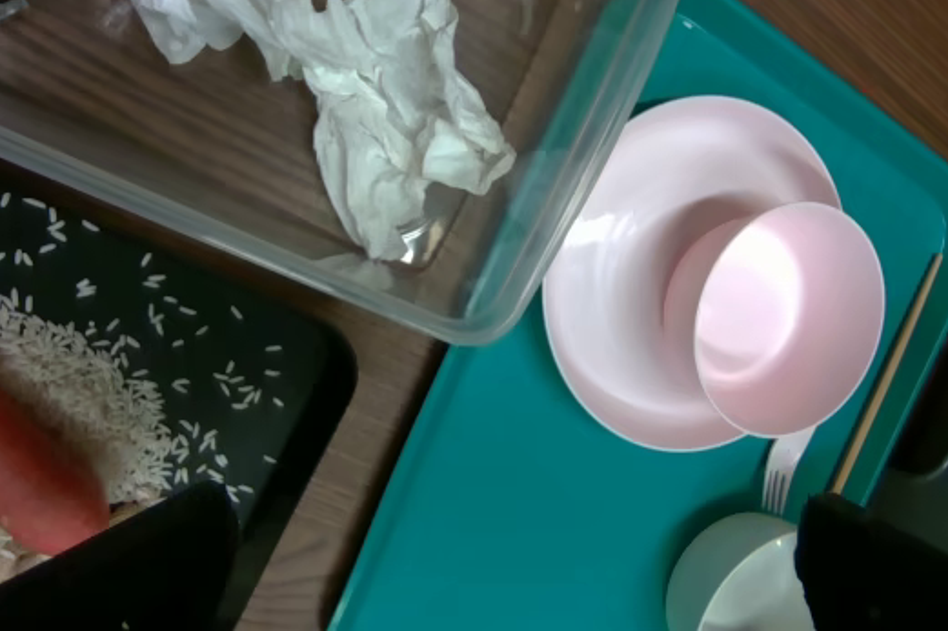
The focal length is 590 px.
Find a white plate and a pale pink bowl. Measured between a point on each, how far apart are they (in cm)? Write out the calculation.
White plate: at (712, 160), depth ~ 31.7 cm
Pale pink bowl: at (777, 282), depth ~ 34.2 cm
Offset across the image ~ 7.9 cm
Depth offset = 34.2 - 31.7 = 2.5 cm
Total distance = sqrt(offset across the image**2 + depth offset**2) = sqrt(7.9**2 + 2.5**2) = 8.3 cm
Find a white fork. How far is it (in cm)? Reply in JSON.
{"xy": [777, 473], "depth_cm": 36.5}
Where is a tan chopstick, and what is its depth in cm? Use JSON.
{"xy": [936, 264], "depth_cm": 38.5}
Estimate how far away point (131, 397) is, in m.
0.246
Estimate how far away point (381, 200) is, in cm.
25.9
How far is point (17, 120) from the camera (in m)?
0.217
